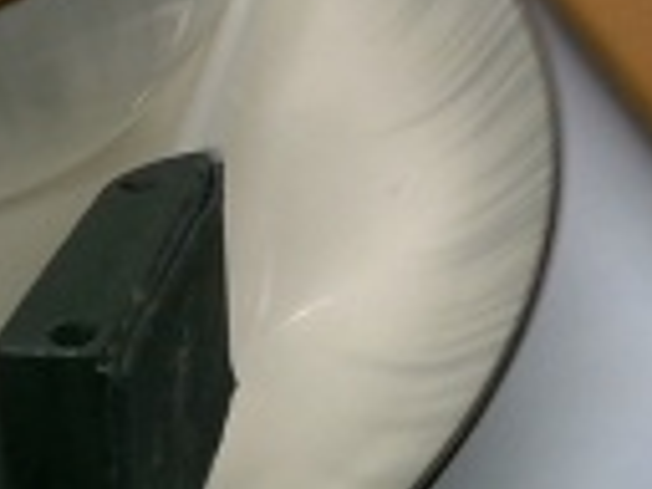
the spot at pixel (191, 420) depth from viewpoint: 0.087 m
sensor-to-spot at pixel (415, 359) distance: 0.162 m
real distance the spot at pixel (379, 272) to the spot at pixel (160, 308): 0.100 m
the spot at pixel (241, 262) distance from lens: 0.181 m
